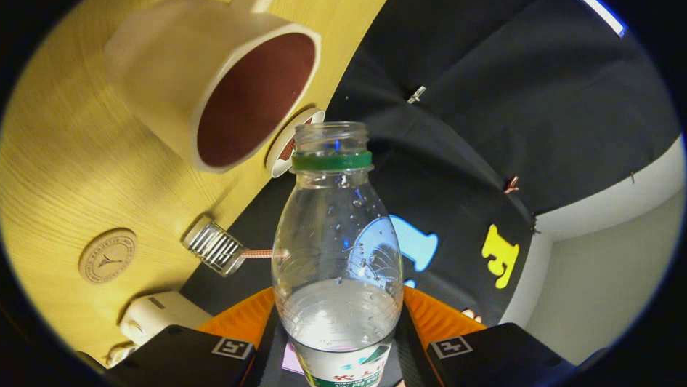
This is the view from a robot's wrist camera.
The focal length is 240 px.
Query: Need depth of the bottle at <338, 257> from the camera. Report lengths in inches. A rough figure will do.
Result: 4
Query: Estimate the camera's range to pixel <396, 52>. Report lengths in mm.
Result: 810
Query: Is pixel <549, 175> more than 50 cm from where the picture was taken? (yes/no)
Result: yes
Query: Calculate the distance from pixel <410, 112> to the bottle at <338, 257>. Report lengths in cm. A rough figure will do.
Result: 106
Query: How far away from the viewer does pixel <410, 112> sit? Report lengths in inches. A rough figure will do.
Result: 39
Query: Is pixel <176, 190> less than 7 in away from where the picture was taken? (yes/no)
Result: no
